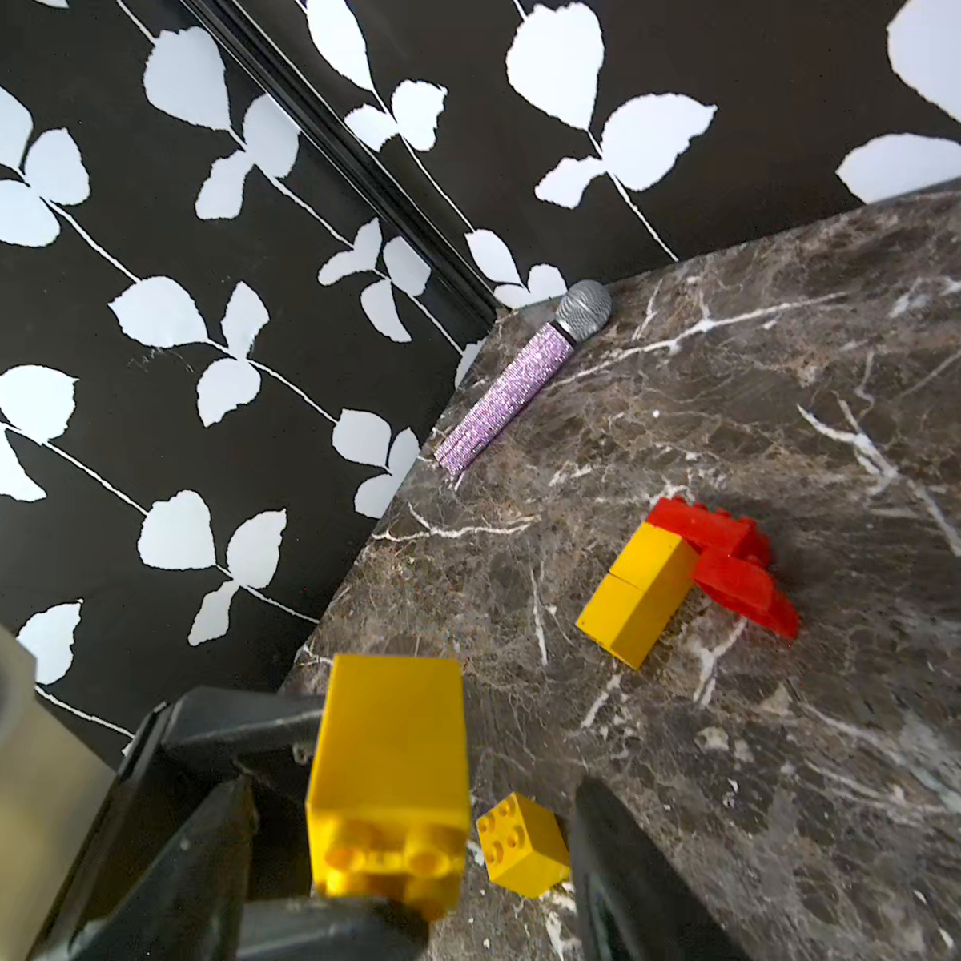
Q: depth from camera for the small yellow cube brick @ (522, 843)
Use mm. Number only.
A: 291
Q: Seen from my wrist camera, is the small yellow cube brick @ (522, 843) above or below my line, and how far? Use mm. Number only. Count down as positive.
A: +200
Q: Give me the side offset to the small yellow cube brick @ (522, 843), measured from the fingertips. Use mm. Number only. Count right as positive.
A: +64
